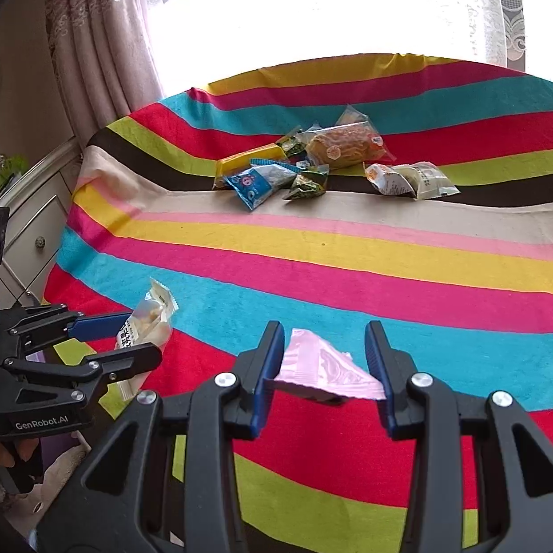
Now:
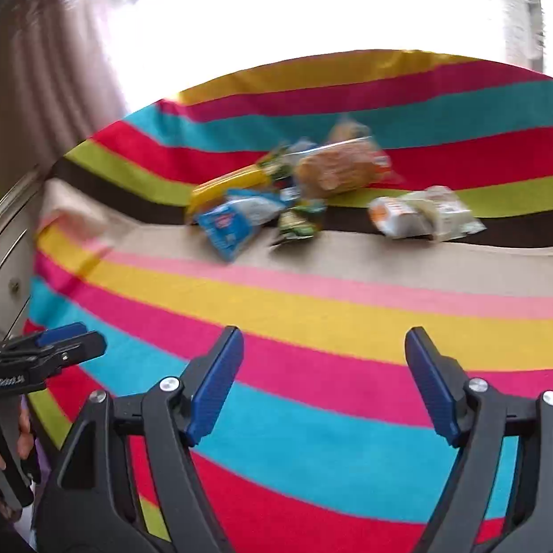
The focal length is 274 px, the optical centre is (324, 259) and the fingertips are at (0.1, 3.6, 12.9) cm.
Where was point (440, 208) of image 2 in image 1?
[422, 173]
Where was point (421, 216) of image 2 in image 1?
[405, 178]
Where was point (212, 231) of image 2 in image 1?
[236, 188]
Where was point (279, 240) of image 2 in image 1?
[292, 195]
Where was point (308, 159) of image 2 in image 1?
[317, 136]
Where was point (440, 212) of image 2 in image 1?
[422, 176]
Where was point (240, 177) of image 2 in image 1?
[262, 150]
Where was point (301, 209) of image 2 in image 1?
[310, 172]
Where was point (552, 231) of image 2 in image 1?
[520, 195]
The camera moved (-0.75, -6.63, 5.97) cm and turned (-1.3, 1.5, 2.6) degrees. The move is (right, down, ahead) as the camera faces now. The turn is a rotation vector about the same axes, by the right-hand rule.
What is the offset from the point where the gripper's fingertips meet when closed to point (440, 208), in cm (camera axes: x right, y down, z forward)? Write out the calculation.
Same point in image 1: (422, 173)
Lens distortion: too large to triangulate
Depth by eye ~ 24.7 cm
Right of the camera ~ 11.4 cm
Down from the camera ~ -5.0 cm
From the fingertips = (right, down, depth) - fingertips = (11.4, -5.0, 24.7) - (0.1, 3.6, 12.9) = (11.3, -8.6, 11.8) cm
Between the fingers? no
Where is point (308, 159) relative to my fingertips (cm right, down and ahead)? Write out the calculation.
Same point in image 1: (317, 136)
Lens distortion: too large to triangulate
Depth by eye ~ 28.8 cm
Right of the camera ~ -1.8 cm
Down from the camera ~ -11.1 cm
From the fingertips = (right, down, depth) - fingertips = (-1.8, -11.1, 28.8) - (0.1, 3.6, 12.9) = (-1.9, -14.7, 15.9) cm
Between the fingers? no
